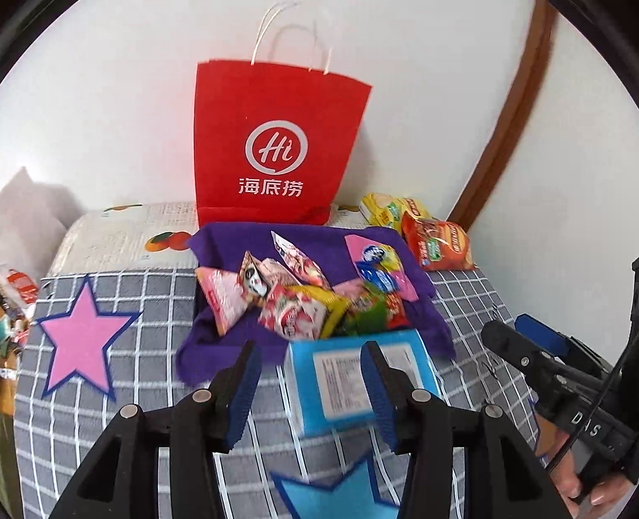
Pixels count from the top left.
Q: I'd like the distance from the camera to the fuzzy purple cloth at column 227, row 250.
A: approximately 14.2 inches
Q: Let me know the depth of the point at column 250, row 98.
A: approximately 10.3 inches
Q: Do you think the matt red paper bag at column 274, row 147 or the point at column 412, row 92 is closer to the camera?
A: the matt red paper bag at column 274, row 147
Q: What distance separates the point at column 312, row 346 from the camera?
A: approximately 9.3 inches
